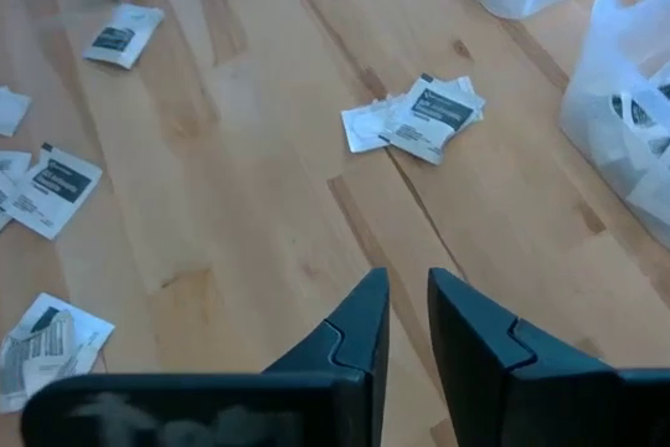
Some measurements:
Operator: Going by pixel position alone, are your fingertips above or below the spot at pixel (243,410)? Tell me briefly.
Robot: The fingertips appear above the spot at pixel (243,410) in the camera image.
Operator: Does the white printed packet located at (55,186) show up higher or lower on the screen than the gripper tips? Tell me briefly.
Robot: The white printed packet located at (55,186) is higher in the shot.
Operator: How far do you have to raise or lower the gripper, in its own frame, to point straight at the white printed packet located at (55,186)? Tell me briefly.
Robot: The gripper should go 2.0 cm down.
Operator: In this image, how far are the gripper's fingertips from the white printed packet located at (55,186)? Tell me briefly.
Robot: Around 29.1 cm, I'd say.
